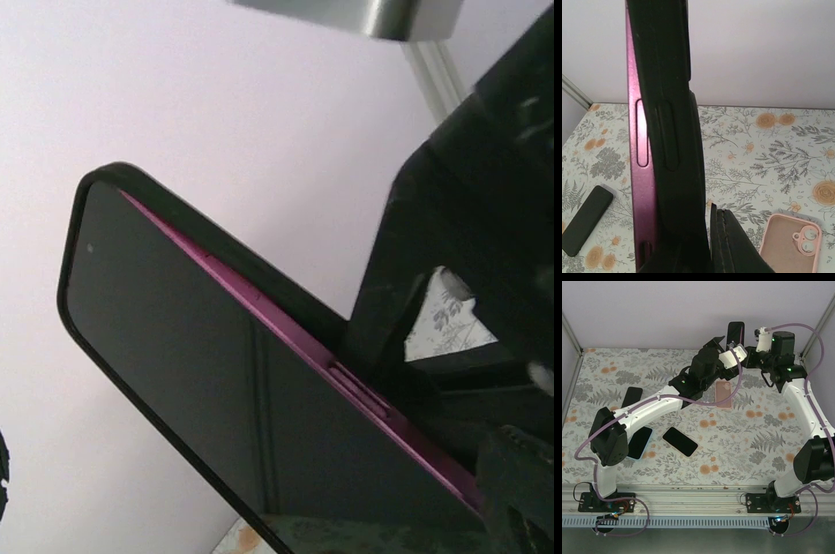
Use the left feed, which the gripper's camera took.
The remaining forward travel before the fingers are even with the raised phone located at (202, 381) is 5 centimetres.
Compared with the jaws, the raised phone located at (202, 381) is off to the left.
